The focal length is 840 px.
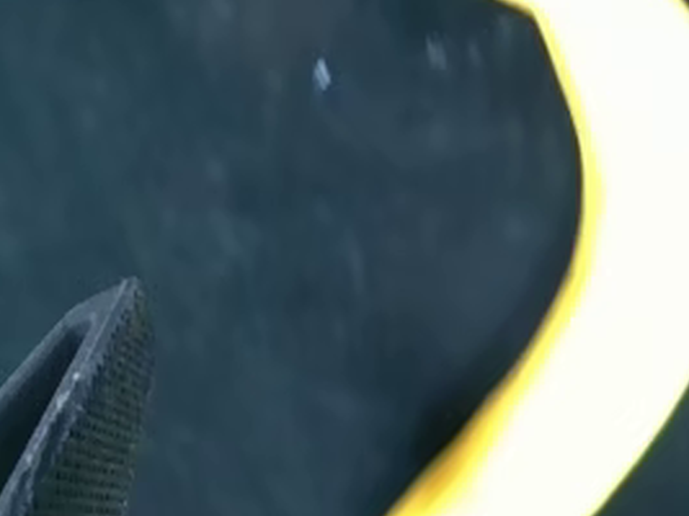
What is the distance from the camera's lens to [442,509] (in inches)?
7.42

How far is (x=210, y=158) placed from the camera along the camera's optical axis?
0.206 meters

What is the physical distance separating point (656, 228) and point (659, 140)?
0.019 metres

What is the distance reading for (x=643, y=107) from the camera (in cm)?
18.1

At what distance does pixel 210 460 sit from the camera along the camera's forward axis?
0.701 ft

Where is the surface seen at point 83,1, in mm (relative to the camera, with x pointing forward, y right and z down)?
(202, -60, -59)

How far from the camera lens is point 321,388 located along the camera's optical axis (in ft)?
0.695

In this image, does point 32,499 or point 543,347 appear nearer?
point 32,499

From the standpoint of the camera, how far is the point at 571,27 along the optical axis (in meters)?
0.184

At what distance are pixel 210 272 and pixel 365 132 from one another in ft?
0.168

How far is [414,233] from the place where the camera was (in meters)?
0.208

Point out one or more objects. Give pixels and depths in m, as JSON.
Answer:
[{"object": "banana", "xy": [615, 305], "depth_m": 0.182}]

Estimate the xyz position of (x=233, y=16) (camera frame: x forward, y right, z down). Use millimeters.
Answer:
(203, -26, -56)

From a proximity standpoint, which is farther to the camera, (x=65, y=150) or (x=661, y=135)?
(x=65, y=150)

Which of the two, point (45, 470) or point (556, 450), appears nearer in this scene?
point (45, 470)

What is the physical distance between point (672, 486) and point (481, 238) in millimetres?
85

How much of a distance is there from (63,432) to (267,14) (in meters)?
0.131

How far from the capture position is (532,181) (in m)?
0.207
